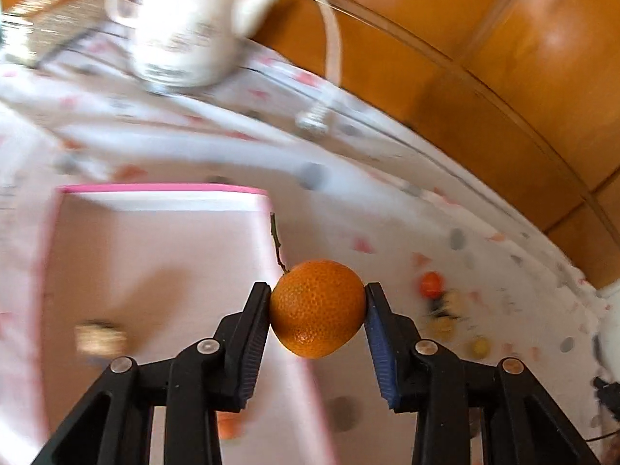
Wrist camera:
[request] For the orange fruit at <316, 301> to end up at the white teapot-style kettle, does it shift right or left?
[reply] Left.
[request] Please say whether the orange fruit at <316, 301> appears left or right of the small red tomato at <432, 284> in the photo.
[reply] Left.
[request] The small red tomato at <432, 284> is the goal; which way does the orange fruit at <316, 301> move relative to the camera: farther or closer?
[reply] Farther.
[request] If a person carried the white teapot-style kettle to the orange fruit at <316, 301>, would they be moving it farther from the camera or closer to the camera?
[reply] Closer.
[request] For reaching the small red tomato at <432, 284>, does the white teapot-style kettle go up or down in the picture?
[reply] Down.
[request] Looking at the frame, which way is the white teapot-style kettle from the orange fruit at <316, 301>, up or down?
[reply] Up.
[request] Does the orange fruit at <316, 301> come in narrower than 2.2 centimetres? (Y/N)
[reply] N.
